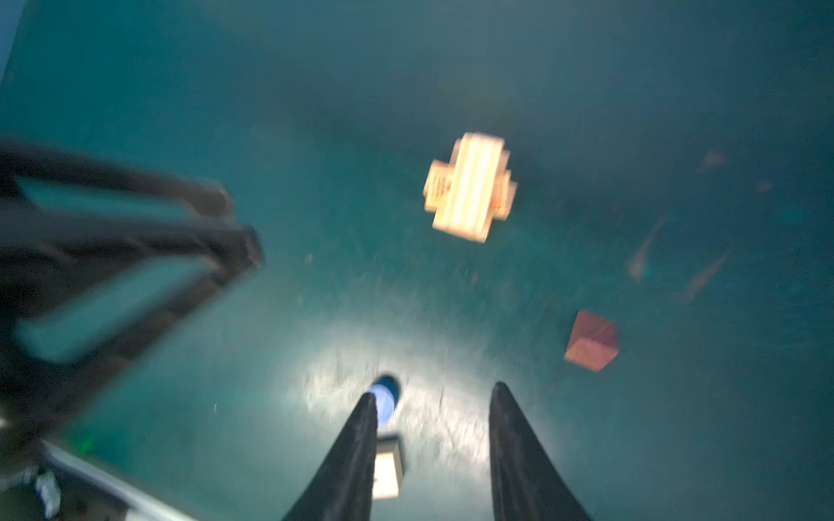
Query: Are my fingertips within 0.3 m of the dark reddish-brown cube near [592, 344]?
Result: Yes
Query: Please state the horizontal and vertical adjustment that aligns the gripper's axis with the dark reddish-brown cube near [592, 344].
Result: Right 0.139 m and down 0.085 m
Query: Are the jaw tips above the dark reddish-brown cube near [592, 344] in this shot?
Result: No
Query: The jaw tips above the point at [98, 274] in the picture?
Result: No
